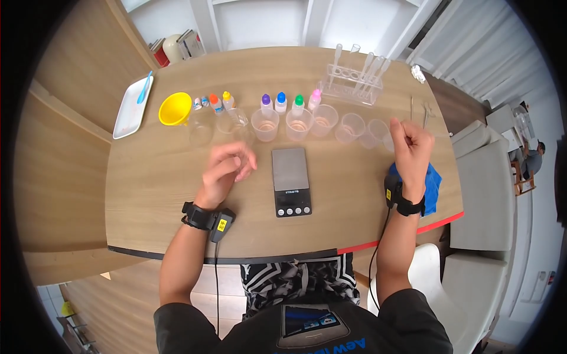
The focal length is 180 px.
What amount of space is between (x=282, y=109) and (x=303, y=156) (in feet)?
0.376

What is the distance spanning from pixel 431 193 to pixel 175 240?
0.590 metres

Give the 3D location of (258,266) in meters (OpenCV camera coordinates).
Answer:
(-0.093, 0.240, 0.460)

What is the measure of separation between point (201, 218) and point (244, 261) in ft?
0.419

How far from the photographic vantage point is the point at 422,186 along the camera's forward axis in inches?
10.12

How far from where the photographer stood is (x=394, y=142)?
9.73 inches

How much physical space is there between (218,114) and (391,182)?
41.0 centimetres

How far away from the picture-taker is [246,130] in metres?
0.389

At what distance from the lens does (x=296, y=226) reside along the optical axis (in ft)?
1.176

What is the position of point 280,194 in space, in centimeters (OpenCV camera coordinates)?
(-2.3, 2.8, 35.4)

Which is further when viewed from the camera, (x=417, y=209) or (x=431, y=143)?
(x=417, y=209)

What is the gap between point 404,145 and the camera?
0.238 meters

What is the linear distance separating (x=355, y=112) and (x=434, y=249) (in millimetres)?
780

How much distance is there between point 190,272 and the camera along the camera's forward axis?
0.873 feet

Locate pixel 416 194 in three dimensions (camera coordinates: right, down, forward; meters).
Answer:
(0.217, 0.024, 0.262)

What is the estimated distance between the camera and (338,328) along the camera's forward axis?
9.36 inches

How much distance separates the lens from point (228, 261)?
1.109ft

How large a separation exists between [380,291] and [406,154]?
0.310 m

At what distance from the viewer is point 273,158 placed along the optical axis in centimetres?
36.3
